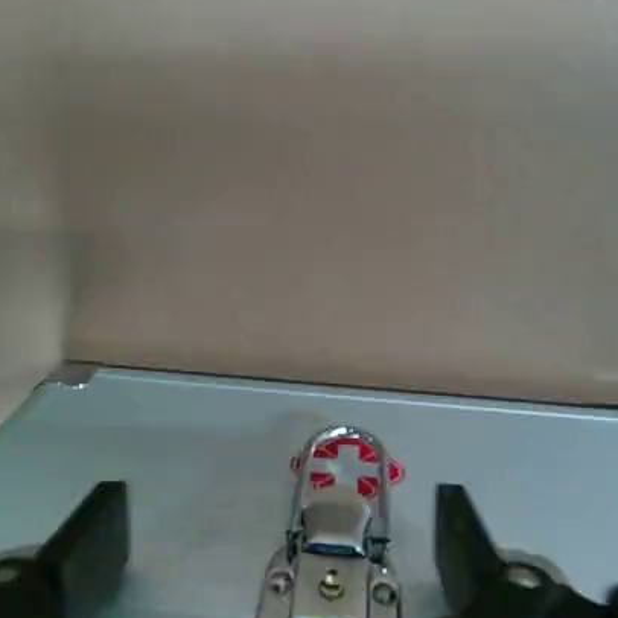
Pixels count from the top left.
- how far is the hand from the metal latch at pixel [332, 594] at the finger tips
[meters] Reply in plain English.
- From the fingertips, the distance to the metal latch at pixel [332, 594] comes to 0.028 m.
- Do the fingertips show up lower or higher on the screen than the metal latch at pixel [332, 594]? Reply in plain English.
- In the image, the fingertips appear higher than the metal latch at pixel [332, 594].
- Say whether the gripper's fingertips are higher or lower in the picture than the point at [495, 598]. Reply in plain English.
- The gripper's fingertips are higher in the picture.
